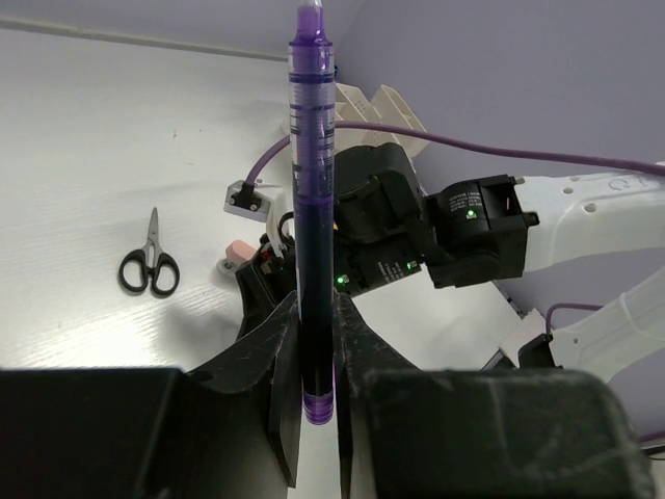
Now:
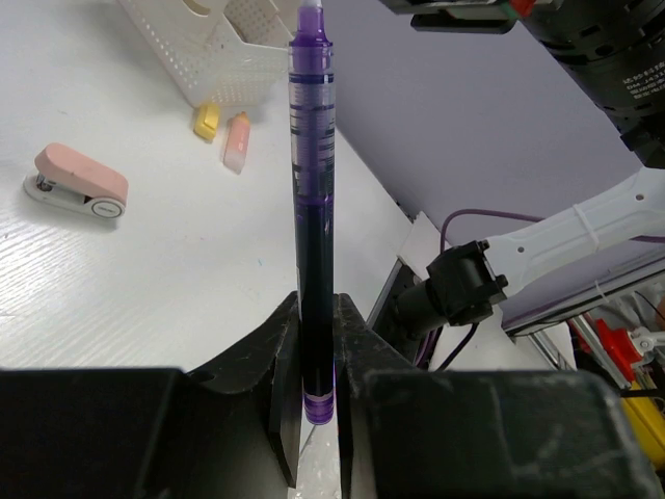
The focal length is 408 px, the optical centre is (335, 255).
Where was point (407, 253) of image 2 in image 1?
[508, 344]
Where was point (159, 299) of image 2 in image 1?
hidden
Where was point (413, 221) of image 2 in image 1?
[523, 318]
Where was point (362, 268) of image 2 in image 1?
[456, 353]
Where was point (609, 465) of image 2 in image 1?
on the gripper
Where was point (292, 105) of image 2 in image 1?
moved
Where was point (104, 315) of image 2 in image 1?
hidden
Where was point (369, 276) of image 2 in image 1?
[463, 360]
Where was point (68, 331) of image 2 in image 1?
hidden
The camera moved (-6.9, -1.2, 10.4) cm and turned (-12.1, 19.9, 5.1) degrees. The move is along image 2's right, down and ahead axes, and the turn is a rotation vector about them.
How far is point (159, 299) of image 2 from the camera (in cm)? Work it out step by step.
Same point in image 1: hidden, so can't triangulate
Estimated depth ≈ 31.9 cm
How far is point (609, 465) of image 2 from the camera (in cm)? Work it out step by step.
Same point in image 1: it moves with the camera, so can't triangulate
Estimated depth ≈ 2.9 cm
